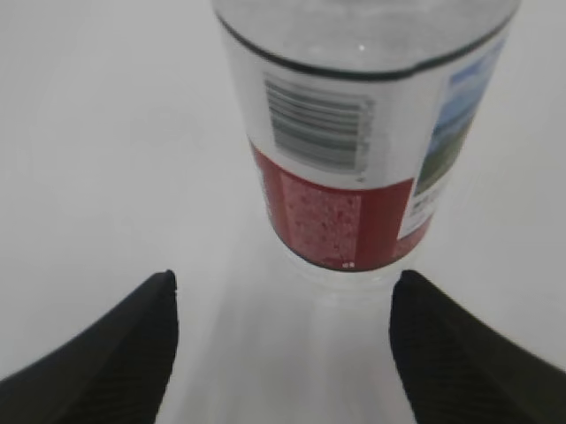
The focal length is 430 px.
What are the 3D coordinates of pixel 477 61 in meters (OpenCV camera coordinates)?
(0.105, -0.074, 0.239)

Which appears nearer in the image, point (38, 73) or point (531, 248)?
point (531, 248)

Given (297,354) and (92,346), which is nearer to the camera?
(92,346)

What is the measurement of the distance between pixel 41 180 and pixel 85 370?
18.4 cm

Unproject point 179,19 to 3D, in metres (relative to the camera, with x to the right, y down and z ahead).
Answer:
(-0.070, -0.117, 0.290)

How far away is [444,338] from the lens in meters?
0.09

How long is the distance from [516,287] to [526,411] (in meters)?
0.13

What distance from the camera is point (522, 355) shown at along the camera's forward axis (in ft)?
0.25

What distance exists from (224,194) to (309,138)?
123 mm

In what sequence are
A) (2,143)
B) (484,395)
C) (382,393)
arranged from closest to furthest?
(484,395)
(382,393)
(2,143)

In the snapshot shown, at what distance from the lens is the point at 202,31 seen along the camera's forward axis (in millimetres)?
281

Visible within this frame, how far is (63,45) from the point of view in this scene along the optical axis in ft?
0.94

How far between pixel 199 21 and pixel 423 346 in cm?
25.6

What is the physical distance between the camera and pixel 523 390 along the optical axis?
0.223 ft

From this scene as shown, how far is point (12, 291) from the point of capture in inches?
7.69

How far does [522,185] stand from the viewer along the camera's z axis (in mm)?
201

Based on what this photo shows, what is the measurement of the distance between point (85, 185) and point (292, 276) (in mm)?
119

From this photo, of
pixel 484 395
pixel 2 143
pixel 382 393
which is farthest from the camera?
pixel 2 143

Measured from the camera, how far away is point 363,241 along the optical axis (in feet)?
0.44

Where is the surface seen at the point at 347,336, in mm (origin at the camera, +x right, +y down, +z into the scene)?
(25, 56, 172)

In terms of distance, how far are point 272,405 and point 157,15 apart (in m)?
0.25

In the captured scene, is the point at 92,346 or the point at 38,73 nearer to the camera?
the point at 92,346

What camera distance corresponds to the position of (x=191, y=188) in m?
0.22
